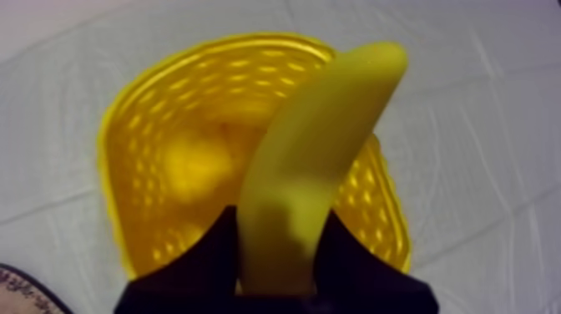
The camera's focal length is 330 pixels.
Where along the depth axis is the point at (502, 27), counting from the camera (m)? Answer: 0.373
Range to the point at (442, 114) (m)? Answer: 0.336
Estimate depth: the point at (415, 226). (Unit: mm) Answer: 313
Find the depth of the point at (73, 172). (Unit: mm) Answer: 278
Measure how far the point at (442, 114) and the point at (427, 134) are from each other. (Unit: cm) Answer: 3.5
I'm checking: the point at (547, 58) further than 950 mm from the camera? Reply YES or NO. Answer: NO
